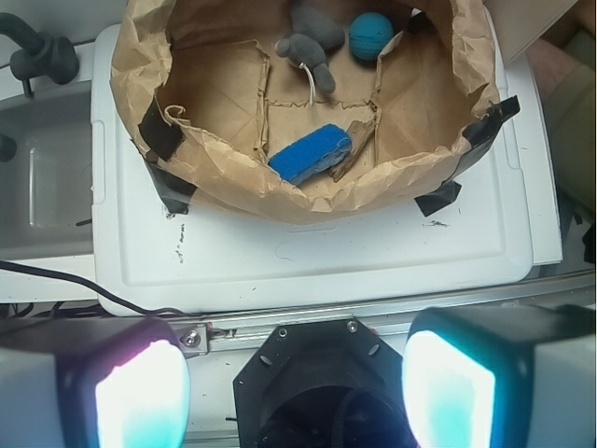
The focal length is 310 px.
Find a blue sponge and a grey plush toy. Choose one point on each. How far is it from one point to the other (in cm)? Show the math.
Blue sponge: at (318, 151), depth ≈ 25.6 cm
Grey plush toy: at (318, 35), depth ≈ 26.8 cm
Offset across the image ≈ 10.9 cm
Depth offset = 26.8 - 25.6 = 1.2 cm
Distance = √(offset across the image² + depth offset²) = √(10.9² + 1.2²) = 11.0 cm
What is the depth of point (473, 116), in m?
0.192
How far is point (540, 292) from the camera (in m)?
0.275
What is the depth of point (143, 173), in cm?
29.0
